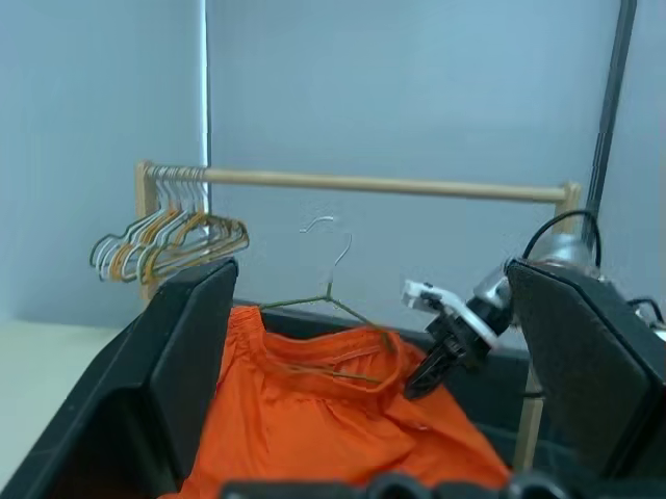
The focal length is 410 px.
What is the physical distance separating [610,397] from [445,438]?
0.392m

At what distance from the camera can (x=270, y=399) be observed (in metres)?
0.450

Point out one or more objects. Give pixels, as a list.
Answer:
- wire hanger [334,300]
- wooden rail [384,184]

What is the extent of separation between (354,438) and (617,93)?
3.499ft

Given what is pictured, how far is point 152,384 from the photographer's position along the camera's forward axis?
0.061 metres

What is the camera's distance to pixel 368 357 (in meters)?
0.487

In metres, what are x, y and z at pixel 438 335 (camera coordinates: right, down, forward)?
(0.112, 0.092, 0.440)

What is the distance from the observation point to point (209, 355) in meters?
0.082

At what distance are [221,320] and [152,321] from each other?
21mm

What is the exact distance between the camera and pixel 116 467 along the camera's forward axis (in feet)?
0.203

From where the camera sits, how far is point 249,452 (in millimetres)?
398

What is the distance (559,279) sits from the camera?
0.085 metres

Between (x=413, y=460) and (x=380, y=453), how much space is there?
0.130 ft

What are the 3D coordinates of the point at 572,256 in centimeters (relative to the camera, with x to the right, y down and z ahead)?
(26.2, 0.7, 44.5)

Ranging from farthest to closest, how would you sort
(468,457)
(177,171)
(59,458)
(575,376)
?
1. (177,171)
2. (468,457)
3. (575,376)
4. (59,458)

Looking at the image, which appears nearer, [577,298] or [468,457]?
[577,298]

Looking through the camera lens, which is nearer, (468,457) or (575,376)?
(575,376)

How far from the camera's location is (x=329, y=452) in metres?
0.405
